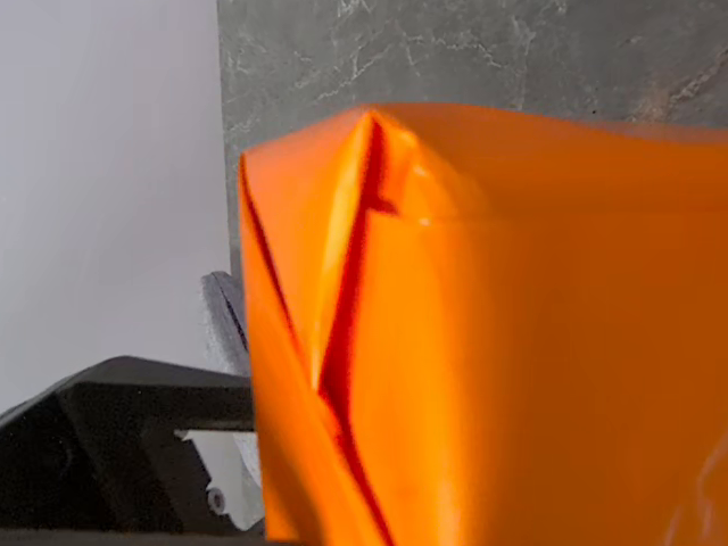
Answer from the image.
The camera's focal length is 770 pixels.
[INFO] larger camera distance the spot at pixel (389, 287) or the spot at pixel (313, 96): spot at pixel (313, 96)
[INFO] deeper of the spot at pixel (447, 43) and the spot at pixel (554, 190): spot at pixel (447, 43)
[INFO] measured depth of the spot at pixel (502, 480) (cm): 7.9
